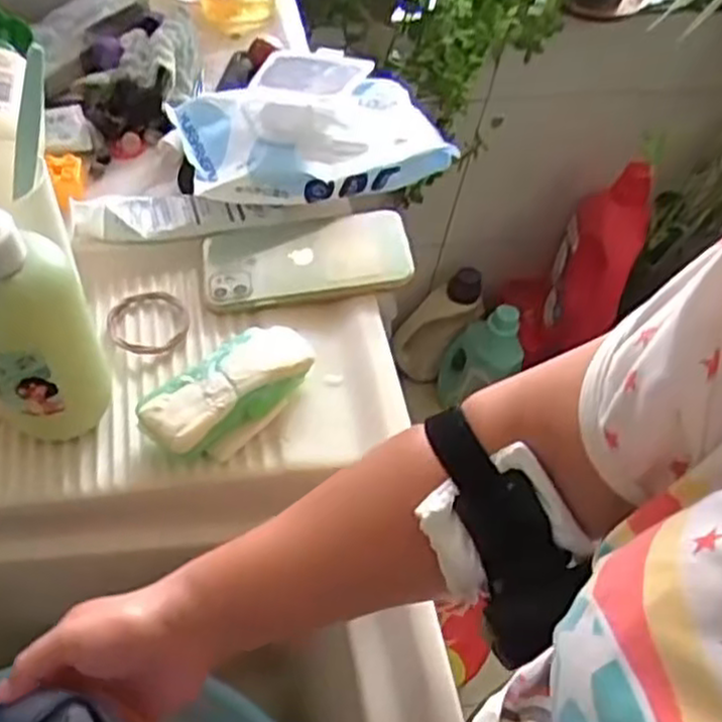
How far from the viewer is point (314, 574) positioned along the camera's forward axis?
1.174 ft

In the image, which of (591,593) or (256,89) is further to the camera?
(256,89)

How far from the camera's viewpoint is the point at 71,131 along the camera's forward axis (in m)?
0.63

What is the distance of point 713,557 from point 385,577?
0.551ft

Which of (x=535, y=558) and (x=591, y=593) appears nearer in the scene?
(x=591, y=593)

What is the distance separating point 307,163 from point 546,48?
90.2cm

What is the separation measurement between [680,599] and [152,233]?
45.5 centimetres

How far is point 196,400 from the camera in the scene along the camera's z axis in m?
0.45

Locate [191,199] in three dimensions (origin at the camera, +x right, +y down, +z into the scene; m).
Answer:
(-0.133, -0.118, 0.574)

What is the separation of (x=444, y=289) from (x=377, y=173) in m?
1.09

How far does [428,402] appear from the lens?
192.9cm

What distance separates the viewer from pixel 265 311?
53.5 cm

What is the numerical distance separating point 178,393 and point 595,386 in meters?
0.24

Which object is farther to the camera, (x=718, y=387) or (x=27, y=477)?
(x=27, y=477)

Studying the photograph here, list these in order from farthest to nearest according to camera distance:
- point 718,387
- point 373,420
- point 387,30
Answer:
1. point 387,30
2. point 373,420
3. point 718,387

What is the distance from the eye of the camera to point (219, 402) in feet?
1.47

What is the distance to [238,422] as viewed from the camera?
455 millimetres

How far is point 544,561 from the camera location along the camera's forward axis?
35.7cm

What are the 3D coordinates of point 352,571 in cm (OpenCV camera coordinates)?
(-0.5, 10.7, 35.8)

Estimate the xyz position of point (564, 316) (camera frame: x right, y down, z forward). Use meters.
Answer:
(0.420, -0.076, 1.700)

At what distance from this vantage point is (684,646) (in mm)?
222

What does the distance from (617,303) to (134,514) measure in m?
1.46

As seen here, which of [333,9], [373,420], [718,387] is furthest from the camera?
[333,9]
